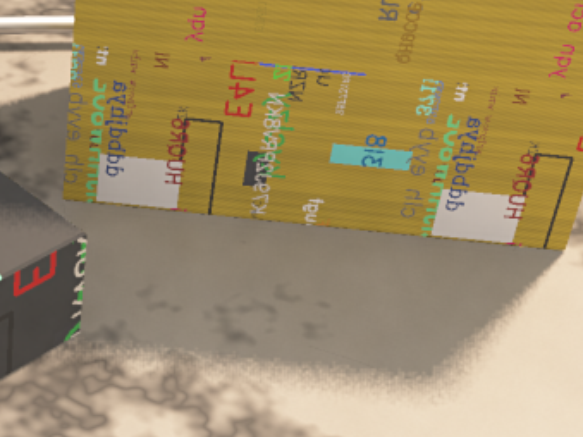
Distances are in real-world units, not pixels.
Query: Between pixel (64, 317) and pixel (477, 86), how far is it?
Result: 134 mm
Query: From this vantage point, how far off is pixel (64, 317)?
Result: 419 mm
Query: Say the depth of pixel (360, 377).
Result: 433 mm
